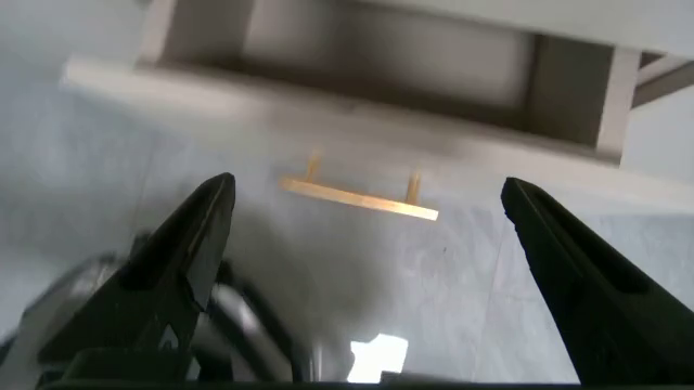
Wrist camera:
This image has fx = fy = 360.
- From the viewpoint of this shot, is the spot at (399, 27) under 24 centimeters away?
- No
- Judging from the image, how far is the spot at (683, 256) from the spot at (35, 200)? Use a full sentence.
- As the crow flies, the spot at (683, 256) to the spot at (35, 200) is 128.7 centimeters.
- Is it the spot at (246, 33) or the spot at (54, 208) that's closer to the camera? Use a full sentence.
- In the depth comparison of the spot at (246, 33) and the spot at (54, 208), the closer one is the spot at (246, 33).
